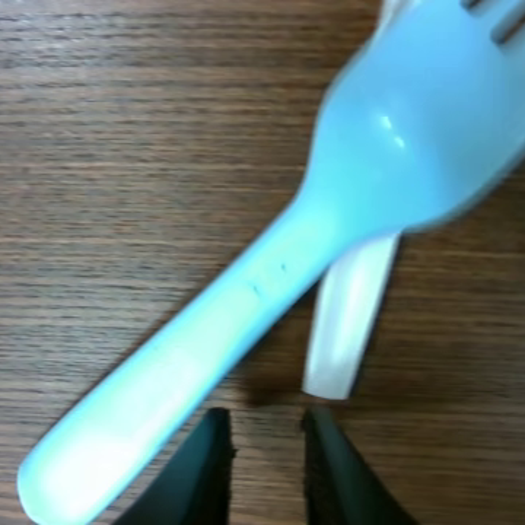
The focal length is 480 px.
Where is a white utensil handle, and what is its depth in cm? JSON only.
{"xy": [88, 458], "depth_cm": 10.1}
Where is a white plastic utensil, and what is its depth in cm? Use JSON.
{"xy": [441, 107], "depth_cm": 7.1}
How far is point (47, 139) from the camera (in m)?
0.087
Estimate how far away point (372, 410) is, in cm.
10.3
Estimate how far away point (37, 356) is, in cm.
10.5
